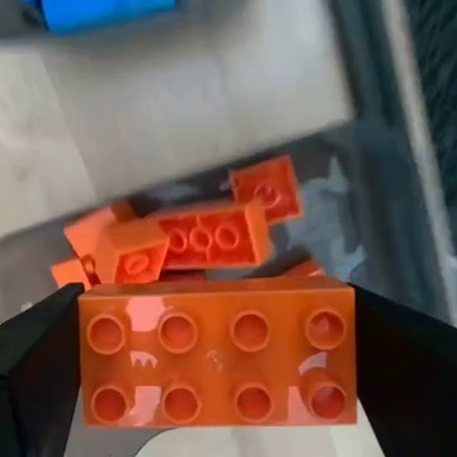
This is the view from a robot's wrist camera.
**Question:** In a depth visualization where nearer surfaces are drawn brighter, which would appear brighter, the four-stud orange-red block at (226, 353) or the blue block at (67, 20)?
**Answer:** The four-stud orange-red block

**Question:** On the horizontal interval spanning the centers of the four-stud orange-red block at (226, 353) and the blue block at (67, 20), which end, right or left, is the four-stud orange-red block at (226, 353) at?
**Answer:** Right

**Question:** With only the camera's flash lighting them and equally reflective surfaces, which should I tell someone will look dimmer, the four-stud orange-red block at (226, 353) or the blue block at (67, 20)?
**Answer:** The blue block

**Question:** Using screen coordinates where y increases downward, is the dy needed to move a cursor from the blue block at (67, 20) to the four-stud orange-red block at (226, 353) negative or positive?
**Answer:** Positive

**Question:** Should I advise someone starting from the four-stud orange-red block at (226, 353) to search to the left in the image for the blue block at (67, 20)?
**Answer:** Yes

